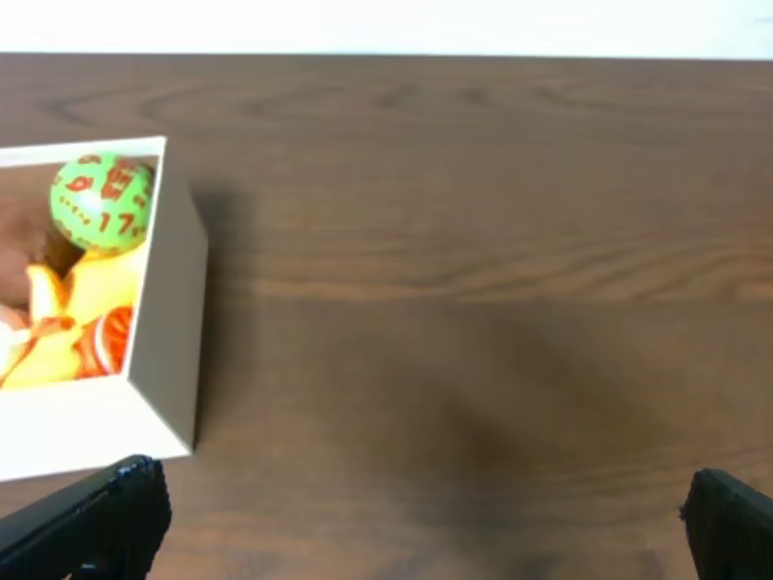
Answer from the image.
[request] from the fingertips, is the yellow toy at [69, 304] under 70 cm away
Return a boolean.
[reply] True
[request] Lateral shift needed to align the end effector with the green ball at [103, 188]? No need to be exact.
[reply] 20 cm left.
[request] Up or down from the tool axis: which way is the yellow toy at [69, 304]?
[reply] Down.
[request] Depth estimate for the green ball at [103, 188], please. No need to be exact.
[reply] Roughly 34 cm.
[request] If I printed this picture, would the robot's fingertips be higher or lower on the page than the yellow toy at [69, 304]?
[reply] Lower.
